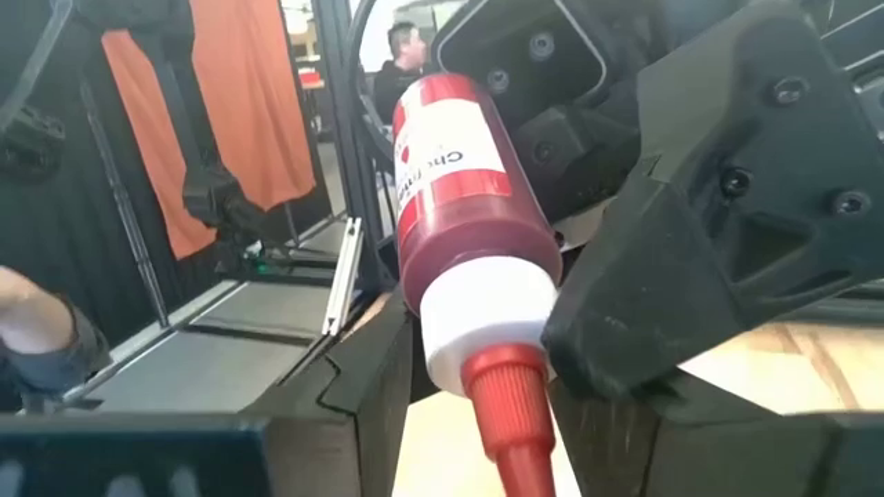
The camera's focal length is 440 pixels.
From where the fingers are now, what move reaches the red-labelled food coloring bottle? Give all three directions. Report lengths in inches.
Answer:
Left 0.1 inches, then up 0.8 inches, then back 0.3 inches.
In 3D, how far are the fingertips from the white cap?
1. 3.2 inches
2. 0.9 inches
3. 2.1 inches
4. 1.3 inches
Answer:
2. 0.9 inches
